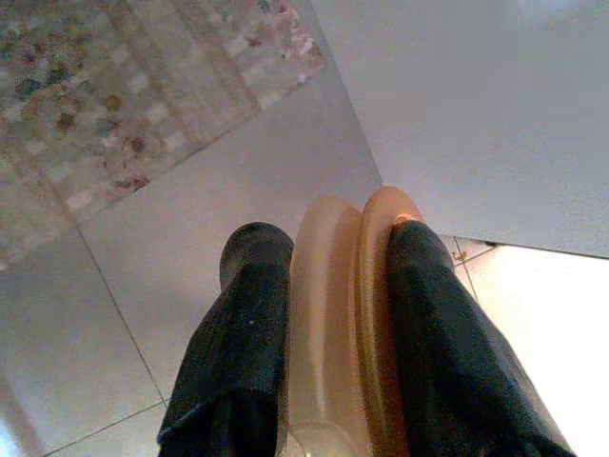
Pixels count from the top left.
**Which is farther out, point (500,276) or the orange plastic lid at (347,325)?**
Point (500,276) is further.

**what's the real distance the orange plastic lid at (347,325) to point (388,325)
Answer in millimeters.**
I get 8 millimeters.

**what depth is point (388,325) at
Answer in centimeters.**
Depth: 7.2 centimeters.

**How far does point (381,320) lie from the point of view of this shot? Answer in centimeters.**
The camera is 7.1 centimeters from point (381,320).

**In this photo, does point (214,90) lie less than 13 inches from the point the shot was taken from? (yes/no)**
No

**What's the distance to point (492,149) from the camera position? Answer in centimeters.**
The camera is 34.7 centimeters from point (492,149).

